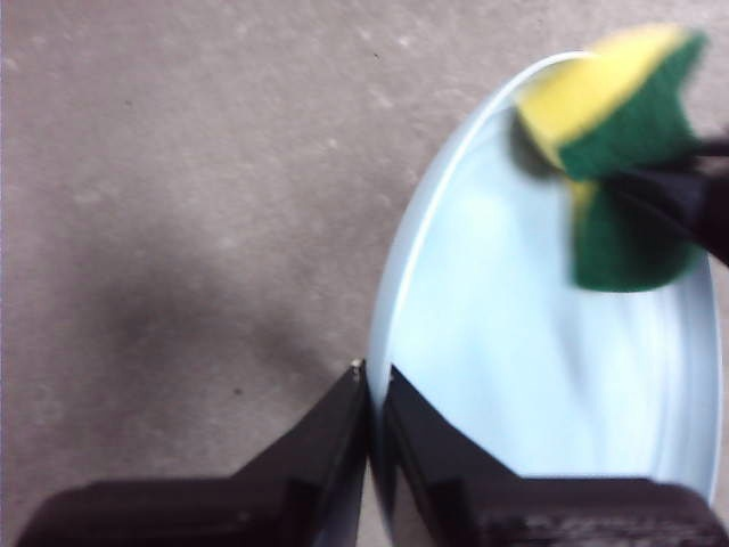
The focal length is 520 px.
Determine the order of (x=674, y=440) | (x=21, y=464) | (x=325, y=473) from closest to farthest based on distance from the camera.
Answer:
(x=325, y=473)
(x=674, y=440)
(x=21, y=464)

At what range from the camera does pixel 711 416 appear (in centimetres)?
21.9

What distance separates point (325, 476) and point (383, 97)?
446 mm

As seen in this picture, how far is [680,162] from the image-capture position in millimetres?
192

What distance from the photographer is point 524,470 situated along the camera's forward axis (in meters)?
0.171

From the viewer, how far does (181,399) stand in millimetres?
305

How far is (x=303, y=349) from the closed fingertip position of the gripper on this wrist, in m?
0.211

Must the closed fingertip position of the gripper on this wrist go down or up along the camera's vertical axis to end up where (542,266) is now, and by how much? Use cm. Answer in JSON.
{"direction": "up", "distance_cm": 3.0}

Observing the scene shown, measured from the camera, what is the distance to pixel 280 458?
0.085 meters

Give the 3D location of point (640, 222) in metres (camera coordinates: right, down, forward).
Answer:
(0.101, -0.020, 0.196)

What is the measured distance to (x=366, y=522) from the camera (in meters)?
0.289

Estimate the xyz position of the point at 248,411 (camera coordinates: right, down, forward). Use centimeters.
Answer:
(-7.4, 8.2, 31.0)

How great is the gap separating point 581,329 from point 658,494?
0.147 m

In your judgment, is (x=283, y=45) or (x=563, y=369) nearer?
(x=563, y=369)

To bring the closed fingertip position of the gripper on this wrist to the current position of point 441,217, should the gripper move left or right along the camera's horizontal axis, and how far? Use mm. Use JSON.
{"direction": "right", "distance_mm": 20}

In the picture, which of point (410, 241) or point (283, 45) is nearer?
point (410, 241)

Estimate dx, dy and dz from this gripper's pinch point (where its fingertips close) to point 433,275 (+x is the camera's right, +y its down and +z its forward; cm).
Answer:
(1.8, -2.7, 2.0)

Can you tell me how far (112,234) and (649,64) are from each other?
319 mm

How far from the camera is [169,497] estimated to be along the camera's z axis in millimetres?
55

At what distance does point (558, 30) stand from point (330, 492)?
0.660 meters

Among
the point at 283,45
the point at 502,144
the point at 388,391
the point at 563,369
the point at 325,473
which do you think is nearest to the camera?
the point at 325,473

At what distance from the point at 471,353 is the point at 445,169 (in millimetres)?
59

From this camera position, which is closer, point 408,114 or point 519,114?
point 519,114

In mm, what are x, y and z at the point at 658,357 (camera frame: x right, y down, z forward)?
(121, 35, 220)

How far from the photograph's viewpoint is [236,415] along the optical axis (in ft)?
1.008

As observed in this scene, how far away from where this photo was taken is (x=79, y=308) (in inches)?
12.45

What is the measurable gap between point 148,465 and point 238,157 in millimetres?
229
